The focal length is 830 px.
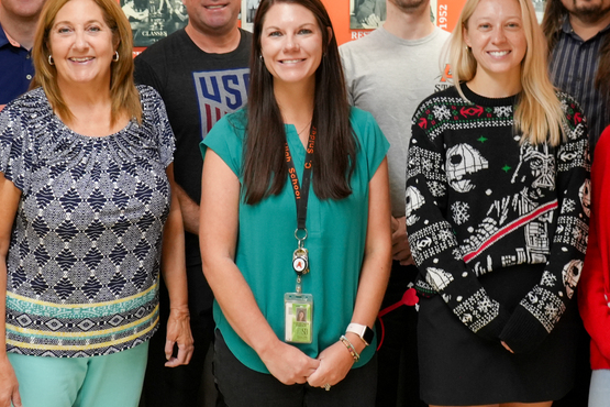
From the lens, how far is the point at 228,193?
220 cm

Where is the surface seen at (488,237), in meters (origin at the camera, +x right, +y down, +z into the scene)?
(0.47, 0.09, 2.11)

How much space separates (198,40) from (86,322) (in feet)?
3.51

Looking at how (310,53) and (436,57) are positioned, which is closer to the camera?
(310,53)

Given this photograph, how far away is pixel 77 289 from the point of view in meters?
2.22

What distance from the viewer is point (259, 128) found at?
2.20 metres

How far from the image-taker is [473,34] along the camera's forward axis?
7.21 feet

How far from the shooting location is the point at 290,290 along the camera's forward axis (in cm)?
217

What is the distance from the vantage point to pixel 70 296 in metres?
2.21

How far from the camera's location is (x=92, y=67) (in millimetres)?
2236

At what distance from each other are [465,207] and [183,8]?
1.70 meters

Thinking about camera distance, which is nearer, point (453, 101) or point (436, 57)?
point (453, 101)

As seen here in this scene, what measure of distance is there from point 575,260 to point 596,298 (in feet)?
0.50

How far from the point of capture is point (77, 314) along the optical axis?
2.22 m

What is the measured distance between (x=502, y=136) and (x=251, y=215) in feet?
2.25

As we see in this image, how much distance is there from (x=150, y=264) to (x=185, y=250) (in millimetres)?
382

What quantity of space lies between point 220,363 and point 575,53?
1478 millimetres

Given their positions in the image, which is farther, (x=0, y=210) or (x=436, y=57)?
(x=436, y=57)

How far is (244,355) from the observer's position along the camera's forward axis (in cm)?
220

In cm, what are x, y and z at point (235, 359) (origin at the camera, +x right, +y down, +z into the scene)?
(-18, 41, 223)

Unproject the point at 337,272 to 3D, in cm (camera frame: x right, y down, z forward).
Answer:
(9, 18, 218)
